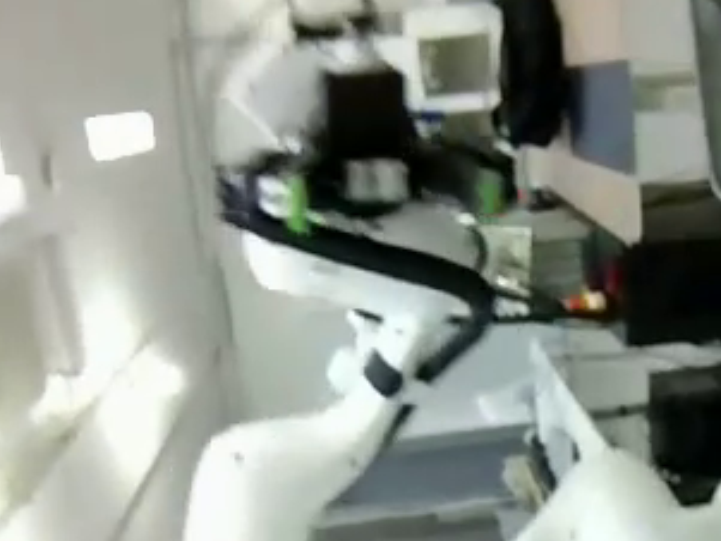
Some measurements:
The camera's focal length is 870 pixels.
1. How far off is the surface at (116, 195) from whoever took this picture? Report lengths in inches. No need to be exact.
158 in
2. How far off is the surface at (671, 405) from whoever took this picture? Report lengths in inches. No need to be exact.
105 in
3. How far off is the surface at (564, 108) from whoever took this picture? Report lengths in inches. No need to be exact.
88 in
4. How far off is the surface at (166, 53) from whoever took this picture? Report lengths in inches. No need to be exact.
196 in
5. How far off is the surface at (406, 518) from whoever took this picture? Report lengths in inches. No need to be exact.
201 in
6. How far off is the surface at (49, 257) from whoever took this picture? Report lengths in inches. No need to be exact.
126 in
